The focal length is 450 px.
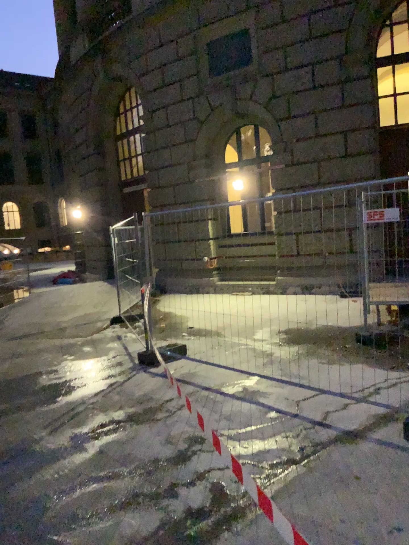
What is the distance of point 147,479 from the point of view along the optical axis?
3076mm

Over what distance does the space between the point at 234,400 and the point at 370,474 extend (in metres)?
1.62

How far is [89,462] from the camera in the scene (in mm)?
3355

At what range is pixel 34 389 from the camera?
196 inches

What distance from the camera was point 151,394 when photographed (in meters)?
4.66

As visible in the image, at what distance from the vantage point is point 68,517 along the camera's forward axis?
2703 millimetres

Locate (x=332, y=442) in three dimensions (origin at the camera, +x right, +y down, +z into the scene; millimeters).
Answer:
(966, 1324, 3398)

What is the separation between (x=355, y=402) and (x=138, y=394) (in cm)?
214

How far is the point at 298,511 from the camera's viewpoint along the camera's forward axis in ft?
8.43

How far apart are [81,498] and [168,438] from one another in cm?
92

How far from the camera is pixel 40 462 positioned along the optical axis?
3391 millimetres

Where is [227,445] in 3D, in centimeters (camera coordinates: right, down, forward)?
(19, 137, 346)

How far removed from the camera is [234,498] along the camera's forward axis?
2791 mm

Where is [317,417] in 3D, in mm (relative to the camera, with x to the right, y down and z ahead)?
(971, 1287, 3863)

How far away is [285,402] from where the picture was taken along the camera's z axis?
13.9 ft
